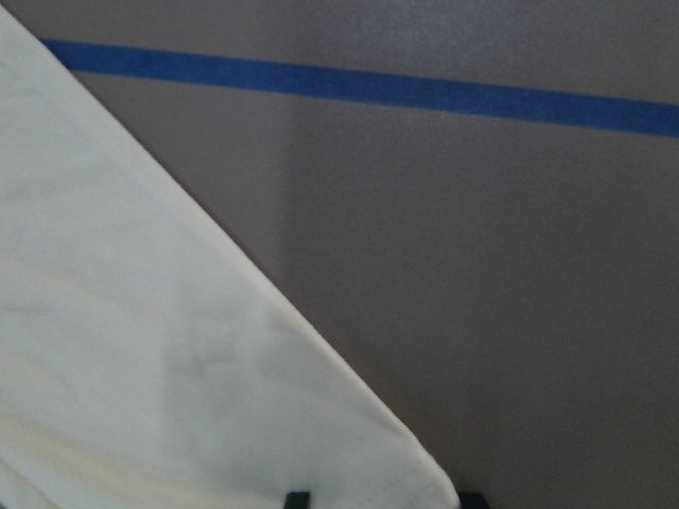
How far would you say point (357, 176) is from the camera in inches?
6.20

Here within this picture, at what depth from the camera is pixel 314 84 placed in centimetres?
16.0

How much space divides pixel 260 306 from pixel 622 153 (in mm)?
123

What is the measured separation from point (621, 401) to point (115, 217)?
0.554ft

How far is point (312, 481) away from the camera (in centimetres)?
15.0

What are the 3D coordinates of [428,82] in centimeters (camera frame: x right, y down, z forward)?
(2.8, -5.5, 15.7)

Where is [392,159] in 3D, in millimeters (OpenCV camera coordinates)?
(16, -30, 157)

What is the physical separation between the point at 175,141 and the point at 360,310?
8.3 centimetres

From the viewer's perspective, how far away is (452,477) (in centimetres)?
15.0

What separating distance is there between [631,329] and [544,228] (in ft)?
0.130

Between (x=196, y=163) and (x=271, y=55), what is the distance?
43mm

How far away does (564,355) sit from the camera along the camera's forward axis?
14.9cm

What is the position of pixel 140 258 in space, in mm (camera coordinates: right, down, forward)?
(-65, 2, 160)

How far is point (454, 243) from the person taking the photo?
154mm

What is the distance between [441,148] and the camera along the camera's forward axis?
15.6cm

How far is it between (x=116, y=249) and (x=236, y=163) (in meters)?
0.048

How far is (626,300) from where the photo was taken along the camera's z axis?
0.149 meters

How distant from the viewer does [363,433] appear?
0.492 feet
